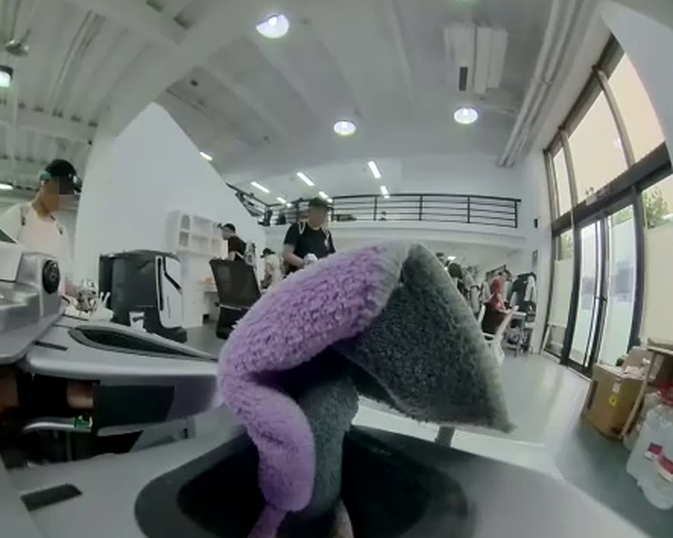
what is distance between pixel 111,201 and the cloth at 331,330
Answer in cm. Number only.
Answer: 346.9
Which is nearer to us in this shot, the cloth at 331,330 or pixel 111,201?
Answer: cloth at 331,330
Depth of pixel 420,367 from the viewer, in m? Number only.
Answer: 0.073
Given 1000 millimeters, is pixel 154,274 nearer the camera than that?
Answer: no
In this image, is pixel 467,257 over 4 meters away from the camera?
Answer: yes
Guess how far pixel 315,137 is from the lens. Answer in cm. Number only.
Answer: 541.9
